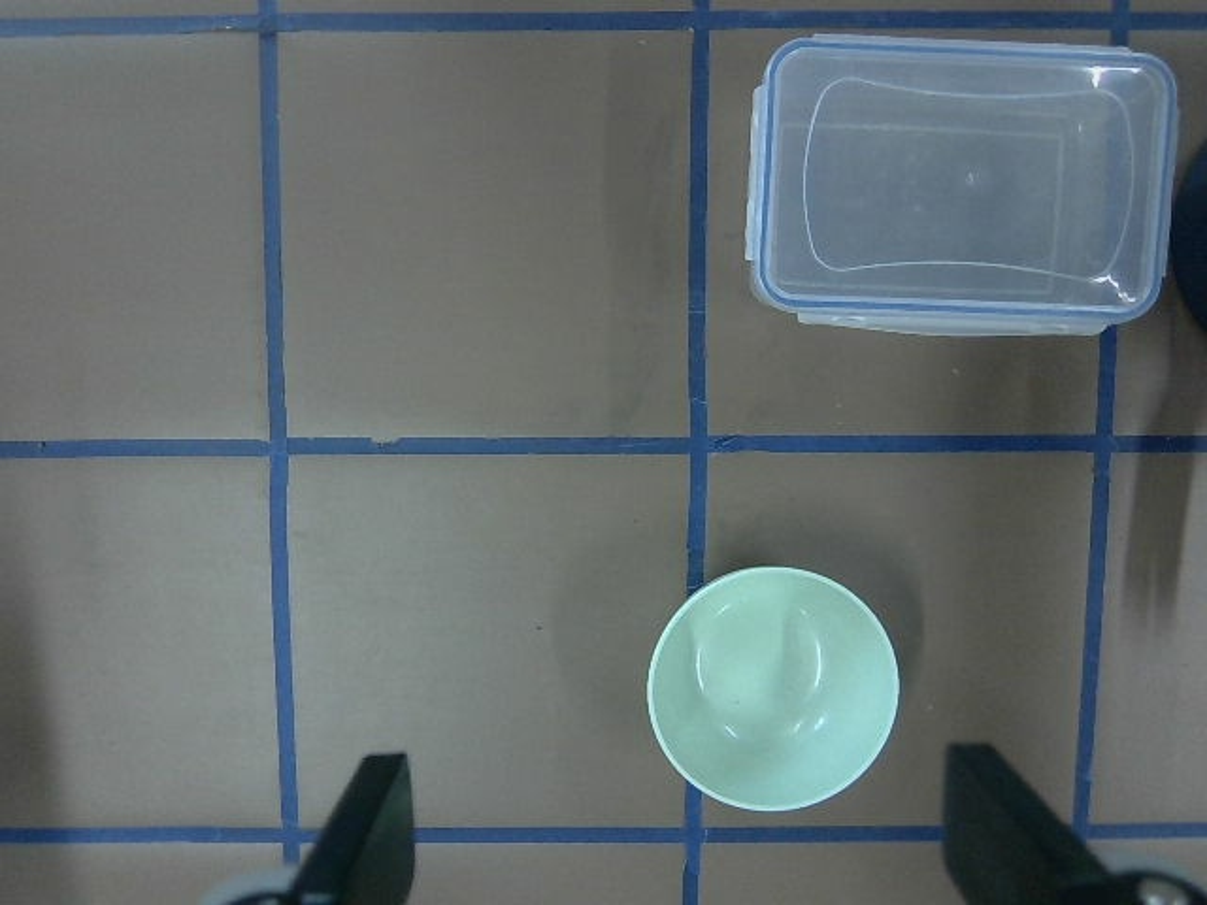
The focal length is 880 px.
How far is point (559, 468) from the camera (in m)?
0.52
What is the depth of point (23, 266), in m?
0.51
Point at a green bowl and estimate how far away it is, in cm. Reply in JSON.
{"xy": [774, 687], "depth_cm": 52.4}
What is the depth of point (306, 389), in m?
0.51
